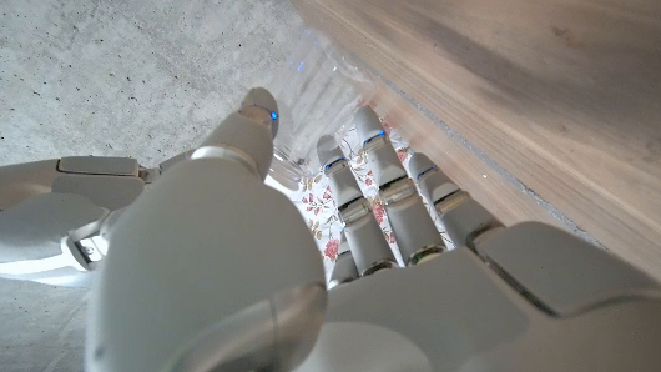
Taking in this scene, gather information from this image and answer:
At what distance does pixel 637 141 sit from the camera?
0.11 metres

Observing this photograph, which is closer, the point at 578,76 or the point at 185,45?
the point at 578,76

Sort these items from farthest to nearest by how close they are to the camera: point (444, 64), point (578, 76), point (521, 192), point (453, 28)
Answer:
point (521, 192)
point (444, 64)
point (453, 28)
point (578, 76)

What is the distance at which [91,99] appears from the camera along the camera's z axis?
62.6cm

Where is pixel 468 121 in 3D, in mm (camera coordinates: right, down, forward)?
(121, -51, 247)

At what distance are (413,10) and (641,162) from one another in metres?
0.15

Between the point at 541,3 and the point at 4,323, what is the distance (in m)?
1.40

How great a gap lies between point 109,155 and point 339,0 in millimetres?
689

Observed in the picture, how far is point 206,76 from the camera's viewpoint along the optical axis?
2.286 ft

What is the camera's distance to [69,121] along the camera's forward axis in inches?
24.83

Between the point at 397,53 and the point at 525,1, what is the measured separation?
17.8cm

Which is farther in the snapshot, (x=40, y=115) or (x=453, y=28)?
(x=40, y=115)

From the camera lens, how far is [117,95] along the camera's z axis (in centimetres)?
64.3

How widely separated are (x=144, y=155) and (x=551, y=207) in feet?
2.79

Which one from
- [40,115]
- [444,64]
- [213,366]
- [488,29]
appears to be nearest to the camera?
[213,366]

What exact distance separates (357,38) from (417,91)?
4.65 inches

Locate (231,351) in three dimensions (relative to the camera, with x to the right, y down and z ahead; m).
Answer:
(-0.017, 0.026, 0.046)

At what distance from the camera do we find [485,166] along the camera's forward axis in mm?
288

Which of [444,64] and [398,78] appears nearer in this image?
[444,64]

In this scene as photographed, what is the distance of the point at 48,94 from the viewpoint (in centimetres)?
59.0

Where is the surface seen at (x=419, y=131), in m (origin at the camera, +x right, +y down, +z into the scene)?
(0.139, -0.077, 0.439)

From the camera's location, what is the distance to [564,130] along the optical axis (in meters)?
0.14

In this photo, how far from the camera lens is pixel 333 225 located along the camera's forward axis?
0.70m
